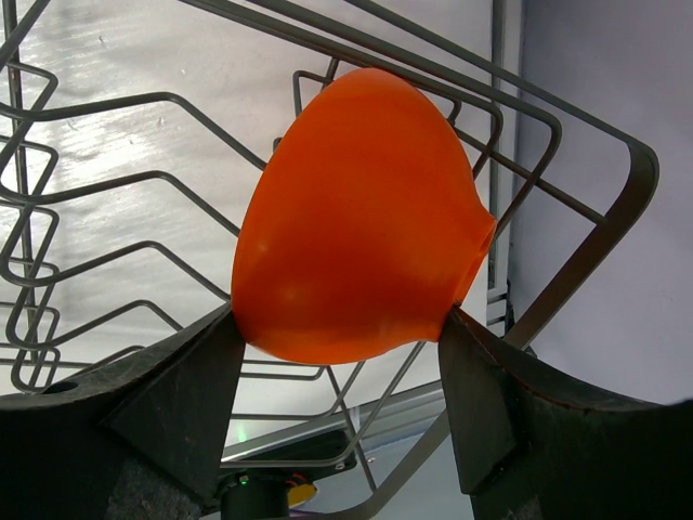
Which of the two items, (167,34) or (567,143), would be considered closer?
(167,34)

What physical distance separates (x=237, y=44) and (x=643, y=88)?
17.0 cm

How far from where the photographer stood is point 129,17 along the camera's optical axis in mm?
159

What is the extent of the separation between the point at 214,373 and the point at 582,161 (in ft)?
0.764

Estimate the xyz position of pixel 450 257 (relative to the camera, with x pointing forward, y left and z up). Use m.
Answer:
(0.131, -0.030, 0.000)

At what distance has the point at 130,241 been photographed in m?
0.220

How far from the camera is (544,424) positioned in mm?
62

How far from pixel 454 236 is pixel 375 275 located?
28mm

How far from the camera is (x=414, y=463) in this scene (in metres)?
0.215

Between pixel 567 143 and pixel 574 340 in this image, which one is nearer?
pixel 567 143

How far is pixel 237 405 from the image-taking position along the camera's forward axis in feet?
1.106

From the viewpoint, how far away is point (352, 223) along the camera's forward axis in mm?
120

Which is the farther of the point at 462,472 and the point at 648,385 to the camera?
the point at 648,385

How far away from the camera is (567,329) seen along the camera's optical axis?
0.324 m

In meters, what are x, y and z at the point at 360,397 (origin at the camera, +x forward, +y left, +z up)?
(0.371, -0.005, -0.121)

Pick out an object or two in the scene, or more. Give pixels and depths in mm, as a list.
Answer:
- divider prongs (116,254): 223 mm

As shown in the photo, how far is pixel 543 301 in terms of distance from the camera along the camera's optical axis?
15.7 cm

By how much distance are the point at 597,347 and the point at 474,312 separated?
88 millimetres
